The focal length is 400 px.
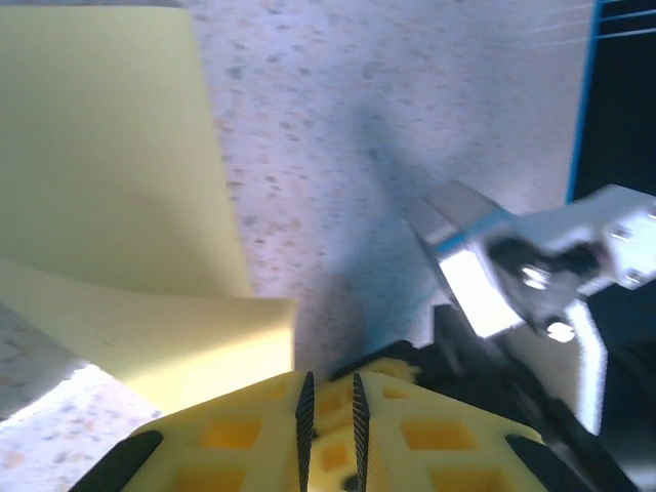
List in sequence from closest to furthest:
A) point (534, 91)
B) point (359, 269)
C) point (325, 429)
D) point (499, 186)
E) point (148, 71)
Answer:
point (148, 71)
point (325, 429)
point (359, 269)
point (499, 186)
point (534, 91)

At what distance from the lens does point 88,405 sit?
98 mm

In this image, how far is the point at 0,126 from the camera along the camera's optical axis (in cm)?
7.6

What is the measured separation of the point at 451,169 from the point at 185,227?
165 mm

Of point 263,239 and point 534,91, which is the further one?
point 534,91

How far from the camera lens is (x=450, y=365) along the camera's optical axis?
15.5 centimetres

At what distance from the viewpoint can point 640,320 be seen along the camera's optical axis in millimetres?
492

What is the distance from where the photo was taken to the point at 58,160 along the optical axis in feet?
0.277

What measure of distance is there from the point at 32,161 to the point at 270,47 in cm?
7.2

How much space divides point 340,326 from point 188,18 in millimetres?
125

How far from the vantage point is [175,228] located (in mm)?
108

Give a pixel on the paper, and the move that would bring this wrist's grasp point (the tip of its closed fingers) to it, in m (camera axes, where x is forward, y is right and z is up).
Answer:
[104, 154], offset (-0.002, -0.053, 0.055)

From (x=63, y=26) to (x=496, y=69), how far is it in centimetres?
24.1

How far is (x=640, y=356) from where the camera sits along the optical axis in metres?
0.156

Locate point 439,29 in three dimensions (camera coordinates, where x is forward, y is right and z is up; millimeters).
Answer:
(189, 53, 103)

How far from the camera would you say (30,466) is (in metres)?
0.091

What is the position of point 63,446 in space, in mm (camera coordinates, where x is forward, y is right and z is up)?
(96, -64, -49)

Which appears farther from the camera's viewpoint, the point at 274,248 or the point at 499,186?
the point at 499,186
